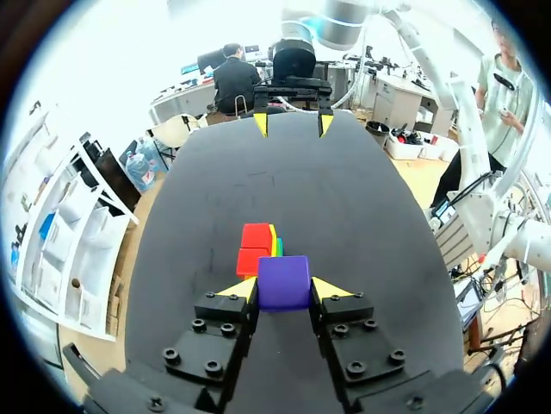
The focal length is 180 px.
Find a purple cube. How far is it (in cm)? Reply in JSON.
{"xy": [282, 281], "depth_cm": 9.7}
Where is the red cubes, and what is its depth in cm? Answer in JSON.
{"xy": [255, 248], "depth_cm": 19.1}
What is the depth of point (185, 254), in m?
0.319
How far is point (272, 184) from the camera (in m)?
0.418
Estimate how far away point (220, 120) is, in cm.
210.6
